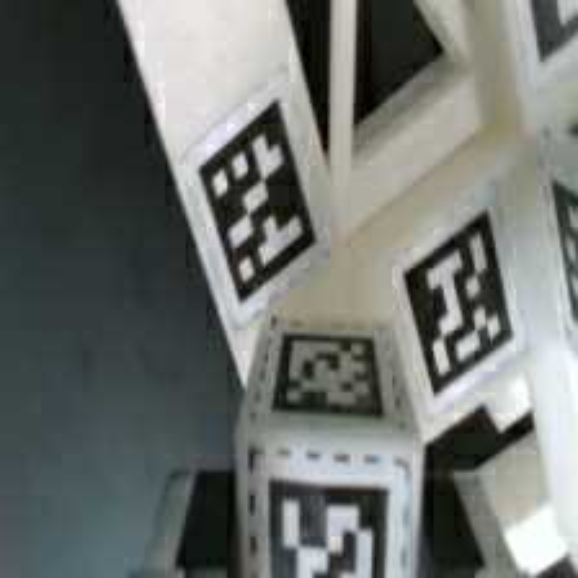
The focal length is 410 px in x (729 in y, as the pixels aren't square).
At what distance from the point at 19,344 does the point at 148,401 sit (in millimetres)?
65

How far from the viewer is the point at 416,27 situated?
17.6cm

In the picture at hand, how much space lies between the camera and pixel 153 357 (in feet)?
0.675

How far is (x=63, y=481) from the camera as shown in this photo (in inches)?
8.61

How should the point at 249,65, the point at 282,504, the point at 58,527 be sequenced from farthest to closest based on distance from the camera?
the point at 58,527 > the point at 249,65 > the point at 282,504

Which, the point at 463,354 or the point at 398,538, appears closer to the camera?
the point at 398,538

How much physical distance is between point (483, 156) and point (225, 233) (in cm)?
5.9

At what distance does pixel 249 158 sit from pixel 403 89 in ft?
0.371

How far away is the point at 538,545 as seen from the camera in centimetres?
19.1

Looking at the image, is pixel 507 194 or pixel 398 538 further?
pixel 507 194

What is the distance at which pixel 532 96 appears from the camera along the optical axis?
86 mm

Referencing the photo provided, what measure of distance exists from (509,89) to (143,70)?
7.9 cm

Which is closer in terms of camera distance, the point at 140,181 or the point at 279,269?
the point at 279,269

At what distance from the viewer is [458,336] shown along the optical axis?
3.83 inches

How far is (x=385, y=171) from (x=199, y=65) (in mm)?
45

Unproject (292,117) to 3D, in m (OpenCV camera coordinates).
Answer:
(0.000, -0.020, 0.088)

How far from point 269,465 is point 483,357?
6.0 centimetres

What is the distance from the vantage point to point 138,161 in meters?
0.188

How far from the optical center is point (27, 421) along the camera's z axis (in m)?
0.213

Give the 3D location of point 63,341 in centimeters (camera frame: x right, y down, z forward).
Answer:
(-11.5, 1.6, 20.5)

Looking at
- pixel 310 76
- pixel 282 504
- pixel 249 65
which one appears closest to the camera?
pixel 282 504

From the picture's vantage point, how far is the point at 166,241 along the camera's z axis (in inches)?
7.67

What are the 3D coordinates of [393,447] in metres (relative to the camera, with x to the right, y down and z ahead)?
(0.016, 0.014, 0.063)
